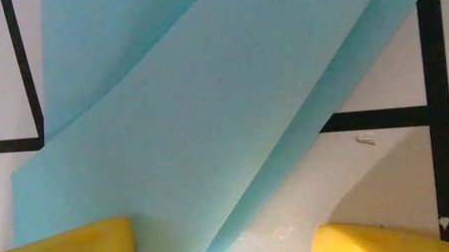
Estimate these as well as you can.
Where's the creased light-blue paper at pixel <173, 146> relative to the claw, left or right?
Left, that's it.

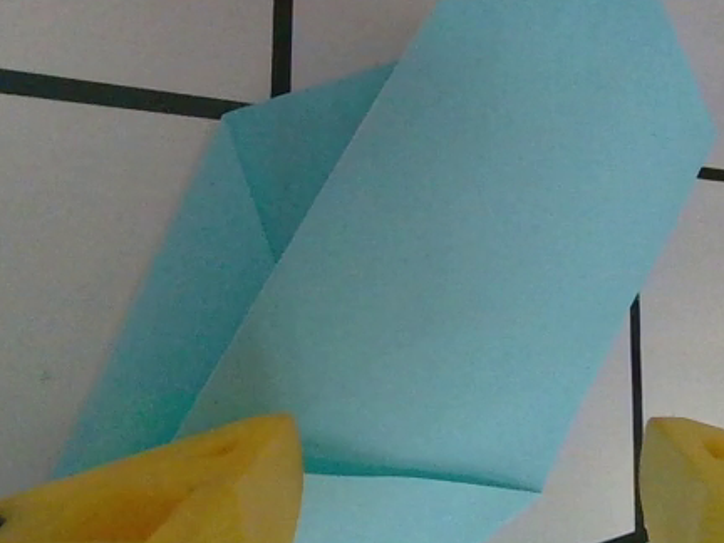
Where's the creased light-blue paper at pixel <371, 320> relative to the claw, left or right?
Left, that's it.

